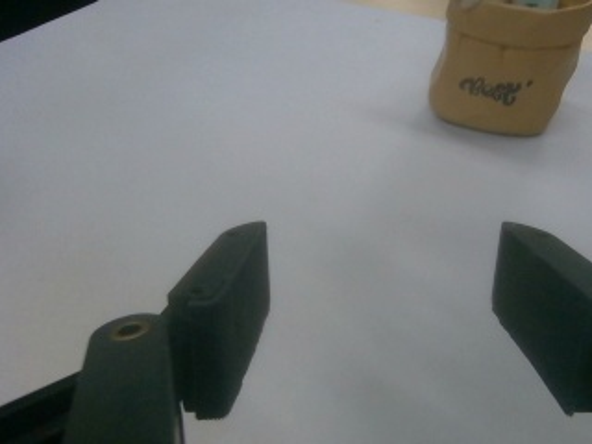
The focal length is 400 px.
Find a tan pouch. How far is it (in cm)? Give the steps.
Location: (509, 71)
Opposite edges: (444, 43), (572, 73)
Size in the image = sqrt((572 - 444)^2 + (73 - 43)^2) = 131 px
Actual size: about 7.3 cm
Depth = focal length * actual size / size in the image = 400 * 7.3 / 131 = 22.3 cm
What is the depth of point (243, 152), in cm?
26.9
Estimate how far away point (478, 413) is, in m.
0.156
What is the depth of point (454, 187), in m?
0.233
